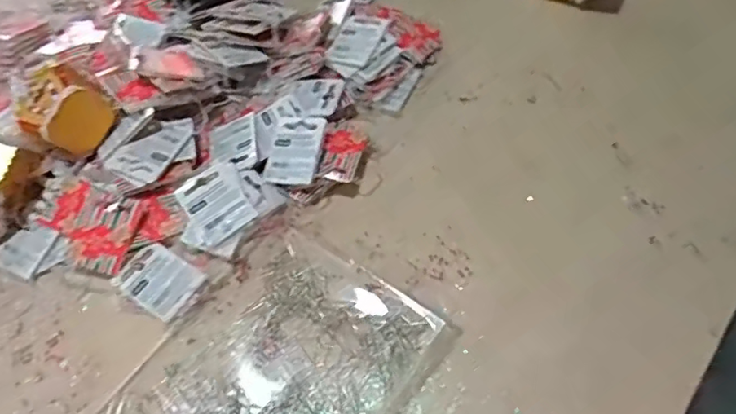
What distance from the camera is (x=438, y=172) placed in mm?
471

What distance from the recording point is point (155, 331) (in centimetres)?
40.3

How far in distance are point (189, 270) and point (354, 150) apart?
0.161m

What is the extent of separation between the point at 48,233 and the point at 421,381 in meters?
0.310

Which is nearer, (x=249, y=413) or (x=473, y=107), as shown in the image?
(x=249, y=413)

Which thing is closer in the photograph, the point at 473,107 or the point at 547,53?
the point at 473,107

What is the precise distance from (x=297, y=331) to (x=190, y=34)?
0.293 metres

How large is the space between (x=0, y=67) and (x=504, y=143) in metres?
0.487

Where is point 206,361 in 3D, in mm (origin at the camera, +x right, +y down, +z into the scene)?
(-113, 108, 392)

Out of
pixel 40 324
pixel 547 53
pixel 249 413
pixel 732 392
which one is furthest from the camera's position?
pixel 732 392

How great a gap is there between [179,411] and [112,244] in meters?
0.140

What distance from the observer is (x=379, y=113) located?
1.649 ft

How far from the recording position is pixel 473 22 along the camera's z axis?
62.1cm

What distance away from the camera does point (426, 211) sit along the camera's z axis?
44.9 centimetres

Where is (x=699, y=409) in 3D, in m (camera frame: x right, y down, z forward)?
(0.745, 0.455, 1.252)

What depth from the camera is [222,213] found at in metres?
0.430

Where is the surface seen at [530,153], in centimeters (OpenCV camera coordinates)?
(13.6, -4.5, 47.0)

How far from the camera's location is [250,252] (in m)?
0.438

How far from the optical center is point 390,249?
17.04 inches

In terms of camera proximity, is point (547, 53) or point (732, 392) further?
point (732, 392)

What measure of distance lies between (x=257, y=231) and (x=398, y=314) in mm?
129

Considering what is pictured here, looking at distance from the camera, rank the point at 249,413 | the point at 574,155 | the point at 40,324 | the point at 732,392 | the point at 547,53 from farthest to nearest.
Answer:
1. the point at 732,392
2. the point at 547,53
3. the point at 574,155
4. the point at 40,324
5. the point at 249,413

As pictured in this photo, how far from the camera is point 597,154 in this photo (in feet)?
1.525
